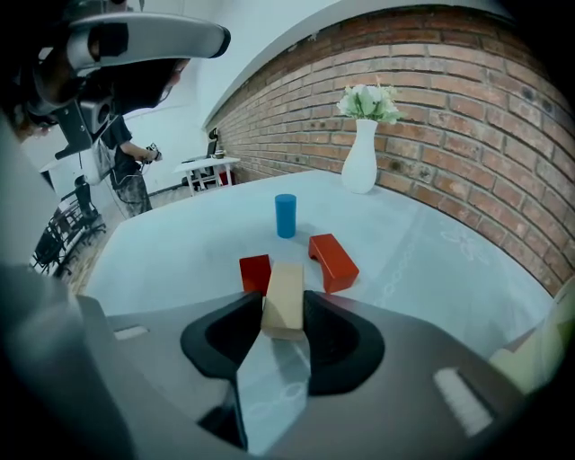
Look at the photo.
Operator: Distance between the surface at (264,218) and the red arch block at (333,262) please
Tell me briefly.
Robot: Approximately 16.2 cm.
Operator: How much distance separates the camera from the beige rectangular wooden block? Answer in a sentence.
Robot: The beige rectangular wooden block sits about 10.6 cm away.
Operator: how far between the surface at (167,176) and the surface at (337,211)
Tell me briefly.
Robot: Somewhere around 404.8 cm.
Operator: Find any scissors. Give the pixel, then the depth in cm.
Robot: I can't tell, because I don't see any scissors.
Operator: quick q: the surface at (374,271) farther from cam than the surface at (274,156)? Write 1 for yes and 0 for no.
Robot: 0
